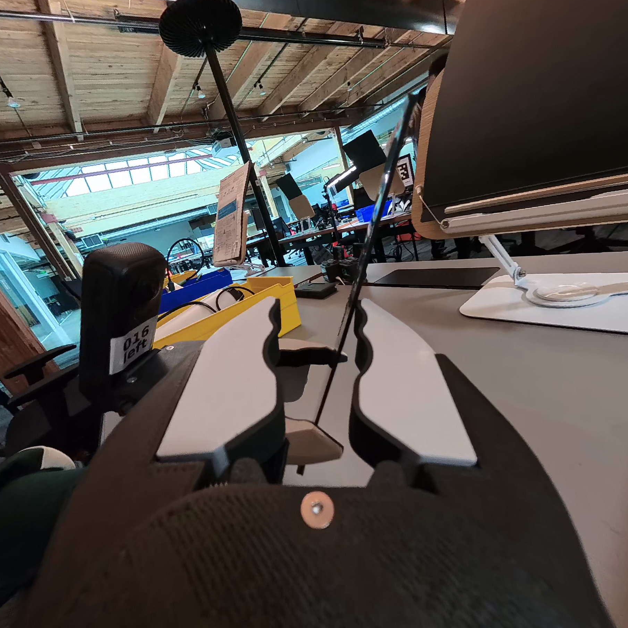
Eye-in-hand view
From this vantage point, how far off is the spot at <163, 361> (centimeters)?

About 20.5 cm from the camera.

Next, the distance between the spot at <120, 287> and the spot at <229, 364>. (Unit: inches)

It's about 4.2 in.

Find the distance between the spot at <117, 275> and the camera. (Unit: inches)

About 5.9 in.

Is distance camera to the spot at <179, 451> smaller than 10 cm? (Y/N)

Y

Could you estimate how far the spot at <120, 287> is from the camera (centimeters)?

15.5 cm.

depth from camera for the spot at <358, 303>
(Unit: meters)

About 0.125 m.

